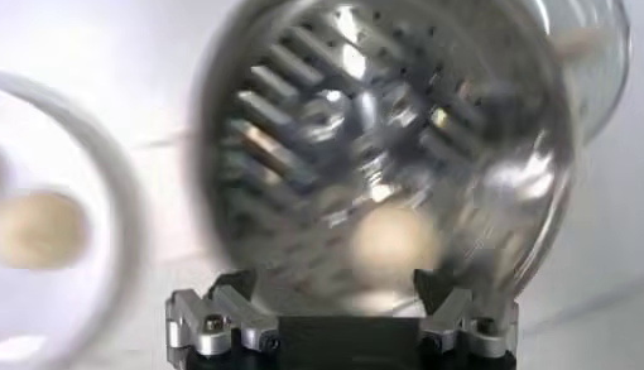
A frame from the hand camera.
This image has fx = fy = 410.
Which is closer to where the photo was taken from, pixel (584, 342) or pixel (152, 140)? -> Pixel (152, 140).
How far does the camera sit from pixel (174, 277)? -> Approx. 48.1 centimeters.
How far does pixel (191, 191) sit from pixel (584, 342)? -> Approx. 60.8 centimeters.
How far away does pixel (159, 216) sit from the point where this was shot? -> Approx. 47.3 centimeters.
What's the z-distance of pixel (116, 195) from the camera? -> Approx. 45.3 centimeters.
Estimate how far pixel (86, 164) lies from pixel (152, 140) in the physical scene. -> Approx. 7.3 centimeters.
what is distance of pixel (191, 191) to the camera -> Approx. 47.9 centimeters.
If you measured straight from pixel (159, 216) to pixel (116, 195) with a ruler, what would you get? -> Approx. 5.2 centimeters.
